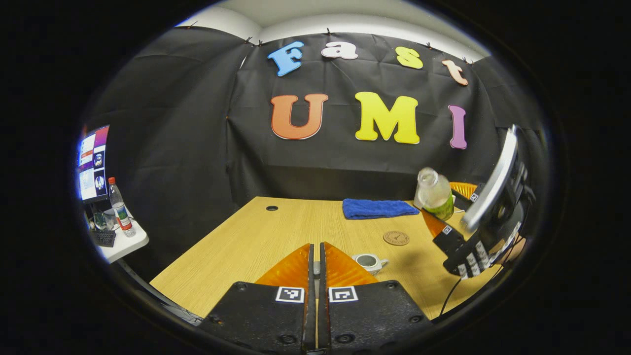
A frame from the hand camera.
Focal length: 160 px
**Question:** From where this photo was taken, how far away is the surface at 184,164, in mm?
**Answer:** The depth is 568 mm.

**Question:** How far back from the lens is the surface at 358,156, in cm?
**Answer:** The surface at 358,156 sits about 74.7 cm away.

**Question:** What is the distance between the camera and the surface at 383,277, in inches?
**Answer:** Looks like 10.7 in.

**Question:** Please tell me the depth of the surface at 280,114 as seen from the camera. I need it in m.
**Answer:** Roughly 0.782 m.

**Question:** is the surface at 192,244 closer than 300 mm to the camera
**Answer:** no

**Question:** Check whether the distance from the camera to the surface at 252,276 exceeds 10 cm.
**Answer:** yes

